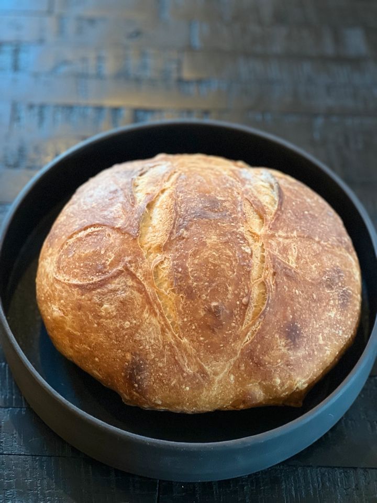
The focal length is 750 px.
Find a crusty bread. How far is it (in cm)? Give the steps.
Pixel: (199, 285)
Endpoints: (39, 266), (358, 301)
Span in the image = √((358 − 39)² + (301 − 266)²) = 321 px
Physical span ≈ 22.5 cm
Depth = focal length × physical span ÷ span in the image = 750 × 22.5 ÷ 321 = 52.6 cm
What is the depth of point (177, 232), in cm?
53.3
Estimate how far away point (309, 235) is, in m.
0.556
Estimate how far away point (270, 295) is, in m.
0.519
